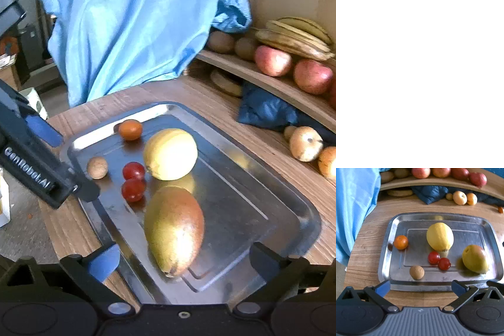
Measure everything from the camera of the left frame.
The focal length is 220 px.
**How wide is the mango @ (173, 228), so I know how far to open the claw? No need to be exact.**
roughly 2 inches

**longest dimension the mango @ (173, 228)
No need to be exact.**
roughly 3 inches

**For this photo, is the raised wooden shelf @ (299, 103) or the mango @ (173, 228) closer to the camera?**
the mango

